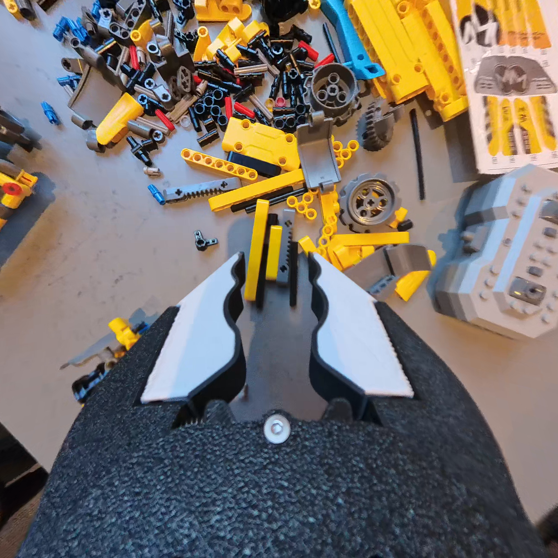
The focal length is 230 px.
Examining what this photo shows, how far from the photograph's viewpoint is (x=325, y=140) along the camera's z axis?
0.531 feet

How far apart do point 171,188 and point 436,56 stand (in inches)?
7.96

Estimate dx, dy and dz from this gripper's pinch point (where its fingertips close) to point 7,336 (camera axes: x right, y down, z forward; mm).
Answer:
(-199, 56, 19)

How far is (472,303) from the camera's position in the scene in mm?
141

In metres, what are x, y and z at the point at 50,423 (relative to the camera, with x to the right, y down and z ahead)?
(-0.169, 0.107, 0.173)

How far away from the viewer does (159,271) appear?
17.3 centimetres

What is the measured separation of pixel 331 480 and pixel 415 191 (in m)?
0.188

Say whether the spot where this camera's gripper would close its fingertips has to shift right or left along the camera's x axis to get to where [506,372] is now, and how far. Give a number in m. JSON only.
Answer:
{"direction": "right", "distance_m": 0.171}

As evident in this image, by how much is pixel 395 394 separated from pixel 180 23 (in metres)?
0.256

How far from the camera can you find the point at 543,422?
17.6 centimetres

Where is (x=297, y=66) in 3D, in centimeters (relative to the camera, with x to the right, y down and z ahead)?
(1.3, -14.9, 16.4)

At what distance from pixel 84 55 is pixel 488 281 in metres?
0.280

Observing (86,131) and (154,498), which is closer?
(154,498)

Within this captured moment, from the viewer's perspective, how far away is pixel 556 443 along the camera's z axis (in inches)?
6.93

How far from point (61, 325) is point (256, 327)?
0.144 m

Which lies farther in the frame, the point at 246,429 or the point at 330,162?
the point at 330,162

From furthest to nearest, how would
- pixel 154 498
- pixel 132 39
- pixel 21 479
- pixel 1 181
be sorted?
1. pixel 21 479
2. pixel 132 39
3. pixel 1 181
4. pixel 154 498

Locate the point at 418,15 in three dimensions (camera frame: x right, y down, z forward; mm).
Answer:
(94, -177, 158)

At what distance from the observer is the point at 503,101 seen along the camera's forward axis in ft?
0.526

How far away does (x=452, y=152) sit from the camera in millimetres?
172

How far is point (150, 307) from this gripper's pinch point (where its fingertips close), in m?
0.103

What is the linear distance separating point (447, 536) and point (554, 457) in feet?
0.802

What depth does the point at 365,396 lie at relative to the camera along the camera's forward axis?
62 mm

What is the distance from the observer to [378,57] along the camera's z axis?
154mm

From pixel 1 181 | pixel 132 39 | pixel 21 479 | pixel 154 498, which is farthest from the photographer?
pixel 21 479

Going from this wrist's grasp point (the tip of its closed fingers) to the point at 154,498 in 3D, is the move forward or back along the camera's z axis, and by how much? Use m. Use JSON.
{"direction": "back", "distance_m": 0.111}

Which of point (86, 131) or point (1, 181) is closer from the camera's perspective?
point (1, 181)
